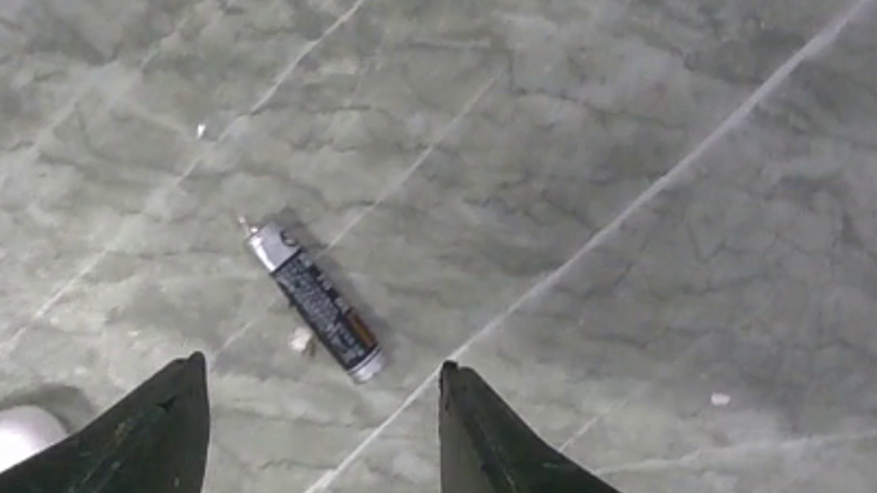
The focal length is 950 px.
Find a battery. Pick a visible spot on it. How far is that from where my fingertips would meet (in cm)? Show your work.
Where the fingertips would meet: pixel (318, 383), depth ≈ 14.9 cm
Battery: pixel (308, 289), depth ≈ 21.1 cm
Ahead = object depth - fingertip depth = 21.1 - 14.9 = 6.2 cm
Right of the fingertips ≈ -0.5 cm
Down from the fingertips ≈ -1.3 cm
Distance = √(ahead² + right² + down²) = √(6.2² + (-0.5)² + (-1.3)²) = 6.4 cm
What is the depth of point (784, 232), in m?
0.212
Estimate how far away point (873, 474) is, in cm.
22.3
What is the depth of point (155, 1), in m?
0.207
